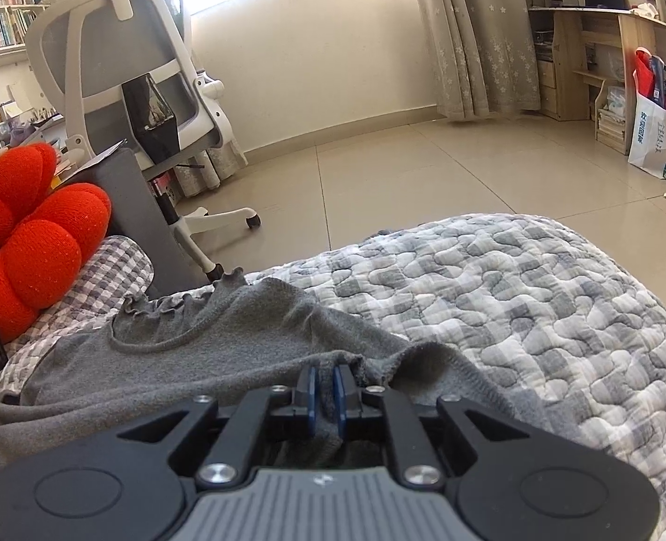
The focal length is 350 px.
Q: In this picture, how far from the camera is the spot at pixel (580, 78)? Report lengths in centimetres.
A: 145.7 centimetres
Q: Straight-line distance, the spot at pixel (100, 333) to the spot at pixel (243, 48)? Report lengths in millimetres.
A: 1962 millimetres
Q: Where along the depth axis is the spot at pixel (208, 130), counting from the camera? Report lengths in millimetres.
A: 947 millimetres
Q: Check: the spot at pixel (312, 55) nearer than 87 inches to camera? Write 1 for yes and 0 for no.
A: 1
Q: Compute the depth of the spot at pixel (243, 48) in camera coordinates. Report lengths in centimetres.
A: 167.2 centimetres
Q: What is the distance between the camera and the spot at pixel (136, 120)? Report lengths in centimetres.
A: 76.5 centimetres
